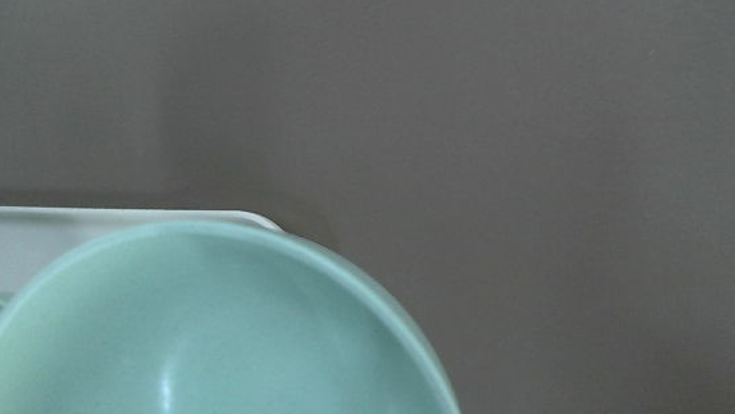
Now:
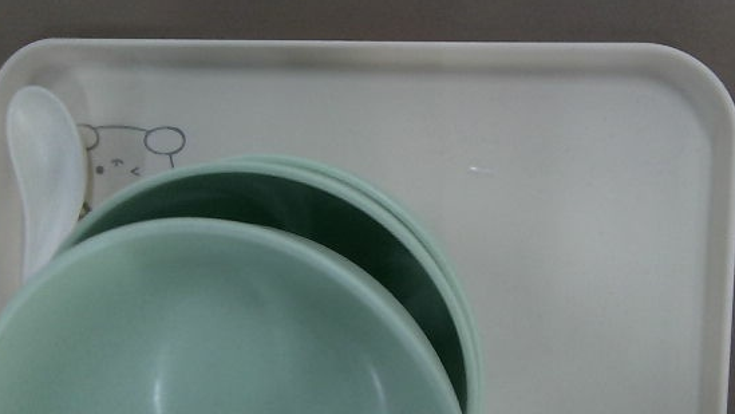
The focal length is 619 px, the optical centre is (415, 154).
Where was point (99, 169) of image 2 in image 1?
out of view
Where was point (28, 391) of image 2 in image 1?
out of view
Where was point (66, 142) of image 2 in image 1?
out of view
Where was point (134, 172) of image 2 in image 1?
out of view
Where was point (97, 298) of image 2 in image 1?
out of view
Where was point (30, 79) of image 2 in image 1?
out of view
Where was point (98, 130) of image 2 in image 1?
out of view
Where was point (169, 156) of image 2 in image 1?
out of view
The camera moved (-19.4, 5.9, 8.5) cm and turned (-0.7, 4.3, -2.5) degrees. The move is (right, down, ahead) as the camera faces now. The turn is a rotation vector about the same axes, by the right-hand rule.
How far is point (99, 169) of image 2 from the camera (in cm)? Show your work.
Same point in image 1: out of view, so can't triangulate
Depth ≈ 27.0 cm
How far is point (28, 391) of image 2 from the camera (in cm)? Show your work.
Same point in image 1: out of view, so can't triangulate
Depth ≈ 18.0 cm
